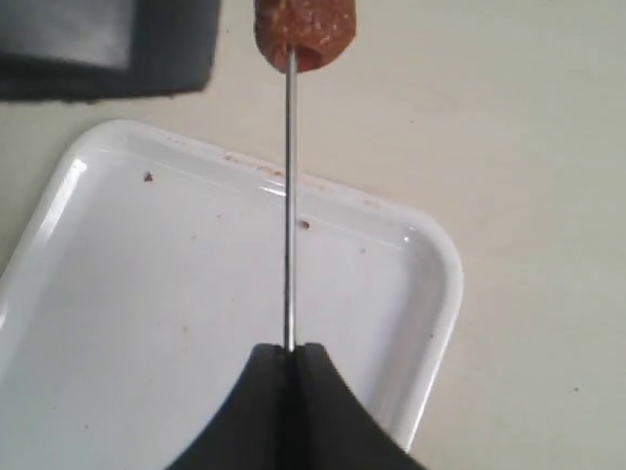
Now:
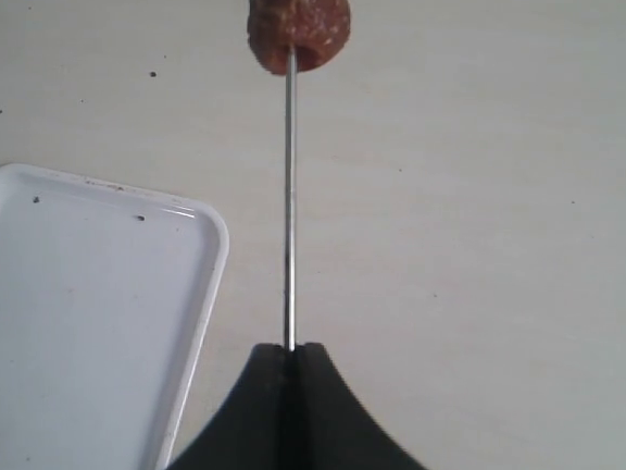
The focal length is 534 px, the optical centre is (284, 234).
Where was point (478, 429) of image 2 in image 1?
out of view
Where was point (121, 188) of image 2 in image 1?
[279, 173]
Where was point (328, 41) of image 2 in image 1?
moved
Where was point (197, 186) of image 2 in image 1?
[403, 182]
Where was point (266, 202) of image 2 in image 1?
[533, 224]
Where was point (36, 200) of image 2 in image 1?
[148, 178]
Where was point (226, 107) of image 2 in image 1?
[464, 50]
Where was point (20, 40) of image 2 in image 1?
out of view
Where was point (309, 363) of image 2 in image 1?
on the gripper
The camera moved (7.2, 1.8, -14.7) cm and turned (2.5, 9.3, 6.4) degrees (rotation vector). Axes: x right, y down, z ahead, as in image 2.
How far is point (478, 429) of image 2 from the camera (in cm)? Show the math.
Match in image 1: out of view, so can't triangulate
Estimated depth ≈ 30.6 cm
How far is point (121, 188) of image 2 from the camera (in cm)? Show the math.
Match in image 1: (279, 173)
Lens distortion: small
Without the rotation = (279, 173) rotated by (-2.5, -9.3, -6.4) degrees = (186, 202)
Parallax in x = 186 - 121 = 65 px
Pixels from centre = 186 - 284 = -98 px
Depth = (focal length * move right - pixels from centre * move ahead) / parallax = (534 * 7.2 - (-98) * (-14.7)) / 65 = (3844.8 - 1440.6) / 65 = 2404.2 / 65 = 37.0 cm
